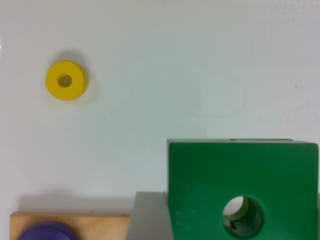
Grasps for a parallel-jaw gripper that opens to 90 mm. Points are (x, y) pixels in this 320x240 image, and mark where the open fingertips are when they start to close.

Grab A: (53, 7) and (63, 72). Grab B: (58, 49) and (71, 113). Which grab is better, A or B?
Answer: B

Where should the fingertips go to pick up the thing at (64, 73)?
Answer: [[56, 107], [79, 55]]

